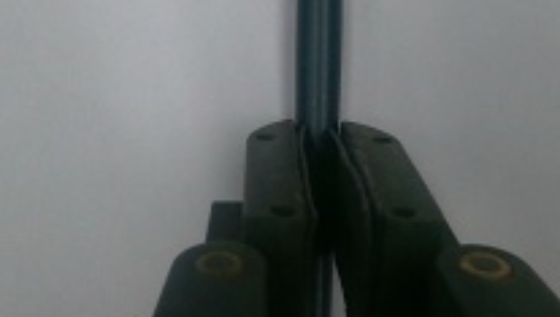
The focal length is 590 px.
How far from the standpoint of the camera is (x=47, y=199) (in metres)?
0.106

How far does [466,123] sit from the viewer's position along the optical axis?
0.356 ft

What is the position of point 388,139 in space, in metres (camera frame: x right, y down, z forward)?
(0.017, -0.003, 0.093)

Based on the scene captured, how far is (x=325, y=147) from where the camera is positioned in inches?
3.84

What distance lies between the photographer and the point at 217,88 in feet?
0.349

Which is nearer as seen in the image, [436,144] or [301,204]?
[301,204]

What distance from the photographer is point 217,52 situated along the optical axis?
0.347 feet

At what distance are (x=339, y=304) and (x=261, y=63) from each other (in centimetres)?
4.4

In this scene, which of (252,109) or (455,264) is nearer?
(455,264)

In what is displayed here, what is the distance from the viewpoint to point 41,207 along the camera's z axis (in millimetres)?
106

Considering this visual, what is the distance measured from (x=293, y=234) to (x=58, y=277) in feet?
0.187

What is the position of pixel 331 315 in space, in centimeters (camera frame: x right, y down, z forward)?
(0.8, 2.6, 9.7)

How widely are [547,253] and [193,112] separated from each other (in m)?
0.071

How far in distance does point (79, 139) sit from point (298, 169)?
0.045 metres

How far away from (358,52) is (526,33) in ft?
0.102

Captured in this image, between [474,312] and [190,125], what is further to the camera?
[190,125]

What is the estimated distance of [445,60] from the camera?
0.107m

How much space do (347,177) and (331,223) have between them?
0.037 feet

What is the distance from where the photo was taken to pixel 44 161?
0.106 m

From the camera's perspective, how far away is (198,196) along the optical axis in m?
0.108

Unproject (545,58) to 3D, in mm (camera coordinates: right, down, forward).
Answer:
(48, -18, 108)
